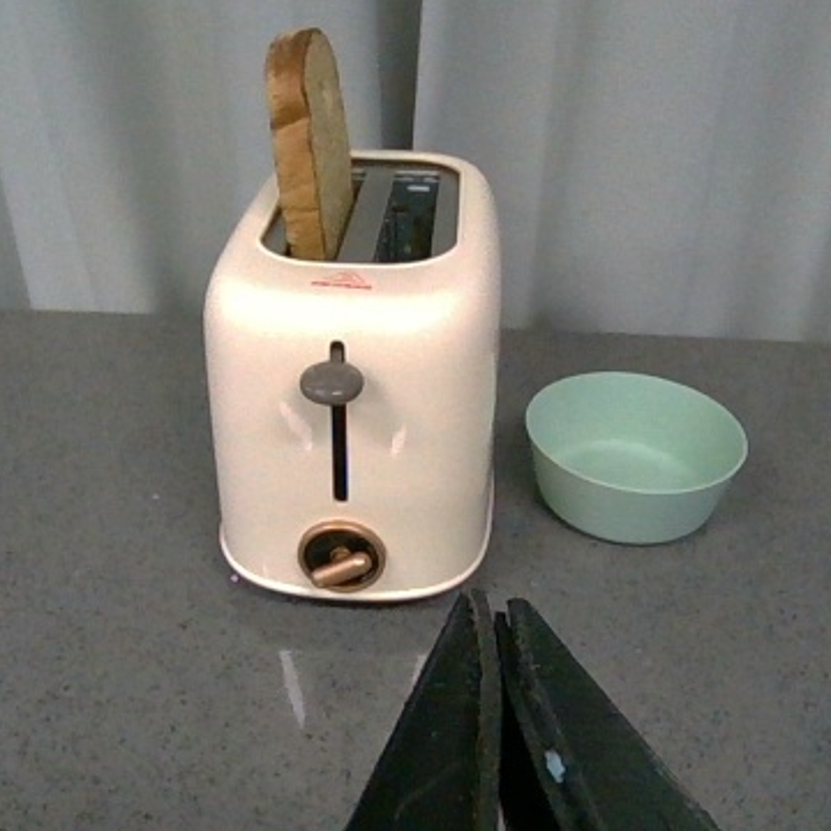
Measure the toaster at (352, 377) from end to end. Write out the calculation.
Actual size ~ 18.4 cm
Edges: (352, 211), (352, 599)
Apparent size = 599 - 211 = 388 px
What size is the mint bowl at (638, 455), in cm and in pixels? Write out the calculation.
Actual size ~ 11.5 cm
Edges: (534, 458), (744, 458)
Apparent size = 744 - 534 = 210 px
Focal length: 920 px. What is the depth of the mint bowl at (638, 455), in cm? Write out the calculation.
Distance from the camera = focal length * actual size / apparent size = 920 * 11.5 / 210 = 50.4 cm
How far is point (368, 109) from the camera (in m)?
0.605
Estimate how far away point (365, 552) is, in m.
0.407
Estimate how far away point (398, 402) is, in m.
0.369
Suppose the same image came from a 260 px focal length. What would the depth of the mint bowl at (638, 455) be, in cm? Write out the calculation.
Distance from the camera = focal length * actual size / apparent size = 260 * 11.5 / 210 = 14.2 cm
